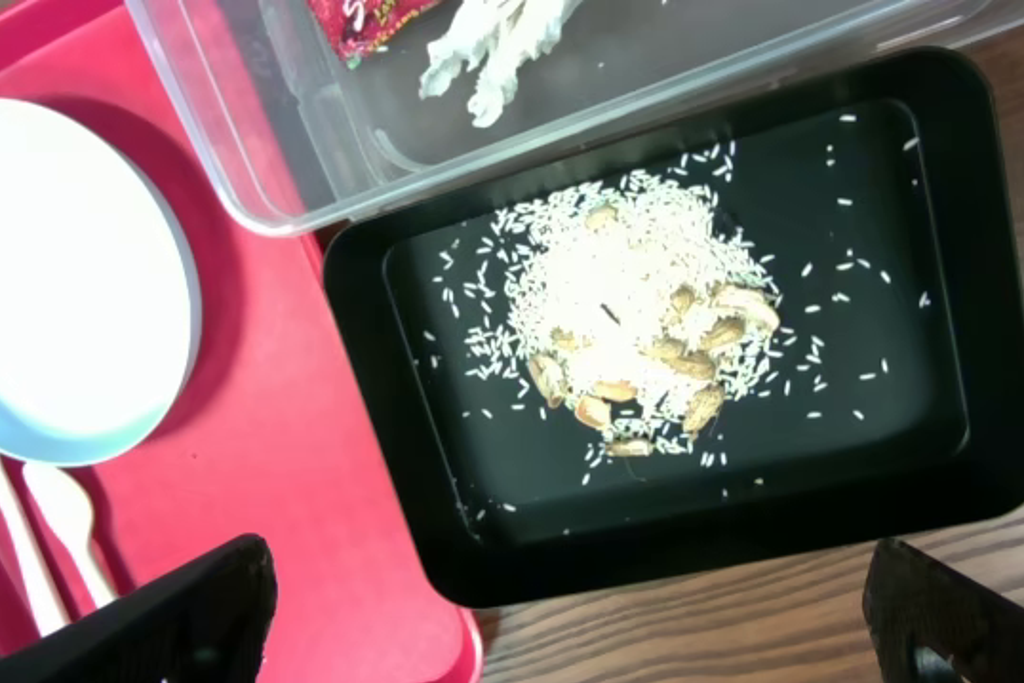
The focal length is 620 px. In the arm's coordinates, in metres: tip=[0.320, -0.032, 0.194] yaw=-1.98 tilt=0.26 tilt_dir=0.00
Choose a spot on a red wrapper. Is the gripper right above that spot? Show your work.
Red wrapper: at (353, 31)
Where the gripper would land: (616, 339)
Gap right in the image ~ -0.115 m
Gap up in the image ~ 0.133 m
Image right, in the arm's axes = (cos(yaw), sin(yaw)) = (cos(-1.98), sin(-1.98)) = (-0.398, -0.917)
Image up, in the arm's axes = (-sin(yaw), cos(yaw)) = (0.917, -0.398)
Move = gap right * image right + gap up * image up = -0.115 * (-0.398, -0.917) + 0.133 * (0.917, -0.398) = (0.168, 0.053) m
Target = tip + move = (0.320, -0.032) + (0.168, 0.053) = (0.488, 0.021) m
Length of the move = sqrt(0.168**2 + 0.053**2) = 0.176 m
Lined up (within 0.02 m)? 0.176 >= 0.02, so no
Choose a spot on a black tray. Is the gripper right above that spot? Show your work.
Black tray: at (838, 478)
Where the gripper would land: (616, 339)
Gap right in the image ~ 0.106 m
Gap up in the image ~ -0.064 m
Image right, in the arm's axes = (cos(yaw), sin(yaw)) = (cos(-1.98), sin(-1.98)) = (-0.398, -0.917)
Image up, in the arm's axes = (-sin(yaw), cos(yaw)) = (0.917, -0.398)
Move = gap right * image right + gap up * image up = 0.106 * (-0.398, -0.917) + (-0.064) * (0.917, -0.398) = (-0.101, -0.072) m
Target = tip + move = (0.320, -0.032) + (-0.101, -0.072) = (0.219, -0.104) m
Length of the move = sqrt((-0.101)**2 + (-0.072)**2) = 0.124 m
Lined up (within 0.02 m)? 0.124 >= 0.02, so no
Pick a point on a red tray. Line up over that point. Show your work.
Red tray: at (259, 463)
Where the gripper would land: (616, 339)
Gap right in the image ~ -0.190 m
Gap up in the image ~ -0.075 m
Image right, in the arm's axes = (cos(yaw), sin(yaw)) = (cos(-1.98), sin(-1.98)) = (-0.398, -0.917)
Image up, in the arm's axes = (-sin(yaw), cos(yaw)) = (0.917, -0.398)
Move = gap right * image right + gap up * image up = -0.190 * (-0.398, -0.917) + (-0.075) * (0.917, -0.398) = (0.007, 0.204) m
Target = tip + move = (0.320, -0.032) + (0.007, 0.204) = (0.327, 0.172) m
Length of the move = sqrt(0.007**2 + 0.204**2) = 0.204 m
Lined up to begin with (within 0.02 m)? 0.204 >= 0.02, so no
